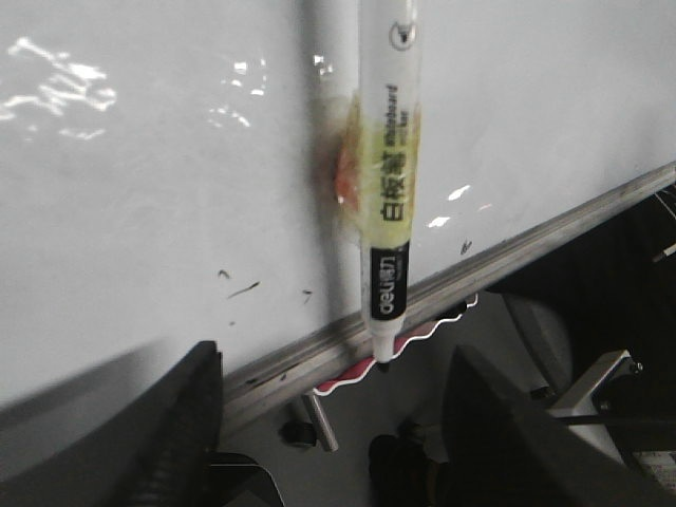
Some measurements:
The vertical component of the marker located at column 390, row 211's offset from the gripper axis, in the wrist image, is 1.8 cm up.
Projected onto the approach axis, the distance from the fingertips to the red wavy-edged strip located at column 423, row 333 comes to 10.8 cm.
The TCP must translate sideways to align with the red wavy-edged strip located at column 423, row 333, by 4.0 cm to the right.
